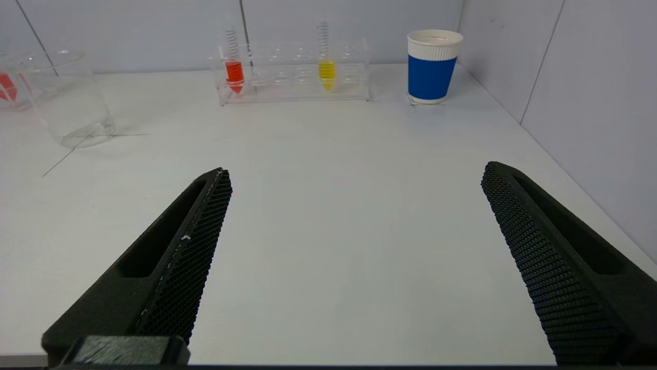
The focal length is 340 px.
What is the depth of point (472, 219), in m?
0.307
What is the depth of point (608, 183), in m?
0.306
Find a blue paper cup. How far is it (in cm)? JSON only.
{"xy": [434, 44], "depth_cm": 44.7}
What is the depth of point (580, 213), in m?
0.311
